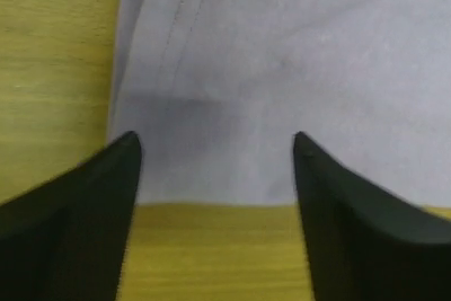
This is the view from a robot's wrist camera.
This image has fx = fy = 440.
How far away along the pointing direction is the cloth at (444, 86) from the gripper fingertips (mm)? 43mm.
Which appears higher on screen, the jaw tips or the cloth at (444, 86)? The cloth at (444, 86).
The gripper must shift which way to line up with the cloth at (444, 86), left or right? Right.
